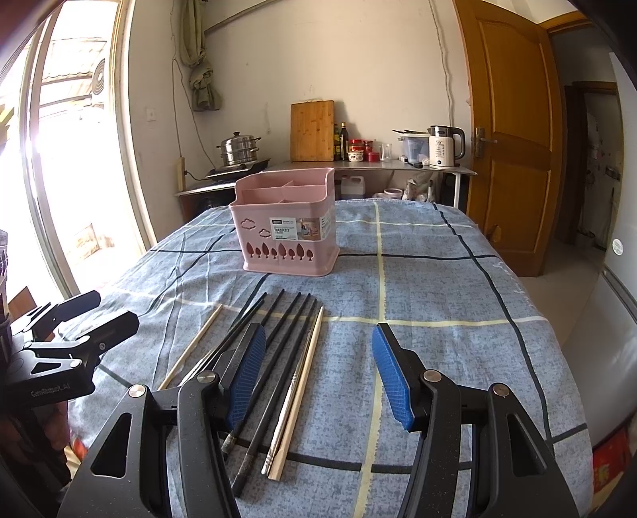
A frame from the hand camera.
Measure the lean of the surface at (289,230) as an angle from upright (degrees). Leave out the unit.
2
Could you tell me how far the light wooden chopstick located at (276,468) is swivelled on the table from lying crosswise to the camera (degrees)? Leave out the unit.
79
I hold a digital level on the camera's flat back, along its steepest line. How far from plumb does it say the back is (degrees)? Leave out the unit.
29
